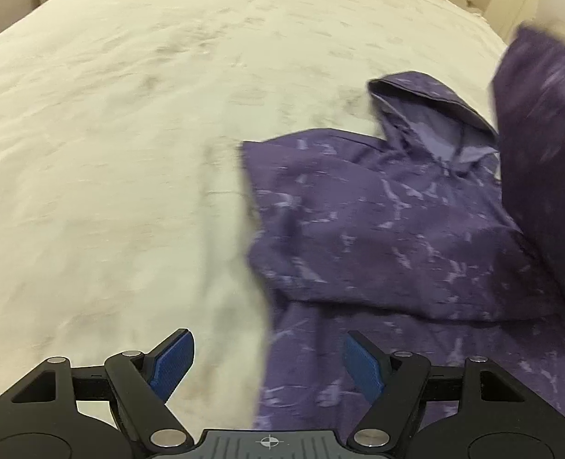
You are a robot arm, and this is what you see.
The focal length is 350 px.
please estimate depth for the hooded jacket @ 388,235
[m] -> 0.321 m
I'd like to know the distance between point 349,292 and point 61,145. [m] -> 0.319 m
I need to know which of point 349,292 and the bed @ 87,135 is farther from the camera. -> The bed @ 87,135
So how far away from us is point 156,221 in this picture (m)? -> 0.274 m
distance from camera to point 81,169 (m)? -> 0.286 m
Of the two, point 97,116 and point 19,366, which is closest to the camera? -> Point 19,366
Range to point 61,145 (m)? -> 0.297 m
